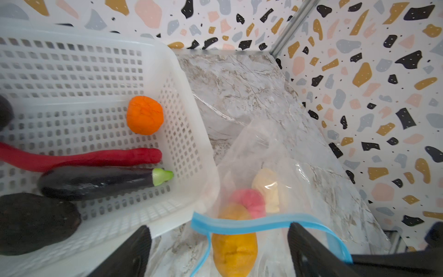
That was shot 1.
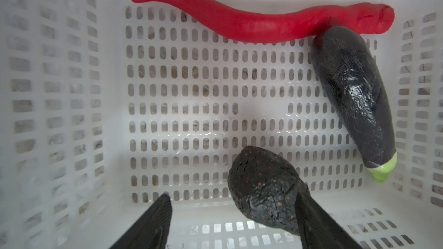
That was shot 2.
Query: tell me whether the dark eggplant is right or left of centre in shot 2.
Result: Right.
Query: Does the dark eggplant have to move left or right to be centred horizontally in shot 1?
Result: Right.
